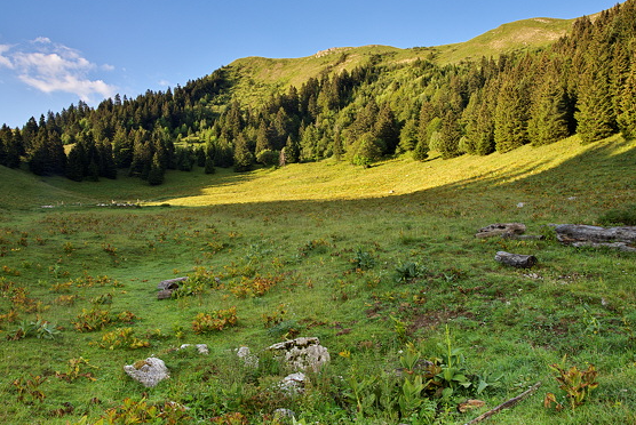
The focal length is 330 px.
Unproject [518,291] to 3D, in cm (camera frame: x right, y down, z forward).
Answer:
(604, 239, 982)

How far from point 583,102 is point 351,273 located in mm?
59786

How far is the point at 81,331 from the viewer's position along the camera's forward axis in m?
9.92

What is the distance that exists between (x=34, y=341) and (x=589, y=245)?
18.8 meters

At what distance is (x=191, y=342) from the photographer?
30.8ft

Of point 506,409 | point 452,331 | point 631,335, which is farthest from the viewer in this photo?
point 452,331

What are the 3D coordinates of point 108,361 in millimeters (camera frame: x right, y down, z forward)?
(-4983, 3552, 8088)

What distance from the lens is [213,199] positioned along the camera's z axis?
62821 millimetres

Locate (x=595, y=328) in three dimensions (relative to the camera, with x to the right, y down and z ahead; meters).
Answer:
(6.17, 2.58, 7.23)

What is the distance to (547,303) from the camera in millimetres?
8826

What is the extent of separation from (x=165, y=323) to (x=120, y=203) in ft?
181

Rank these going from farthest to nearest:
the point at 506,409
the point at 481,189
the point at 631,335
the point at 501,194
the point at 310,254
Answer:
the point at 481,189, the point at 501,194, the point at 310,254, the point at 631,335, the point at 506,409

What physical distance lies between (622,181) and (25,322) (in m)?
42.6

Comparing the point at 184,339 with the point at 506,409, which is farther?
the point at 184,339

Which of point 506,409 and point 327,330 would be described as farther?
point 327,330

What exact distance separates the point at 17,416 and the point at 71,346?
3584 millimetres

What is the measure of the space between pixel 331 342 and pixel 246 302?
5170 millimetres

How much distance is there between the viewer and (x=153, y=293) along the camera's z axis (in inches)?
568

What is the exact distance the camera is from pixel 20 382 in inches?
259

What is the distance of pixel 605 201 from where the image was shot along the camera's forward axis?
924 inches

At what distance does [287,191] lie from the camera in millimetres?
67225

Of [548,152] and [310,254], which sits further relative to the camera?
[548,152]

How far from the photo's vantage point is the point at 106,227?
2892 centimetres
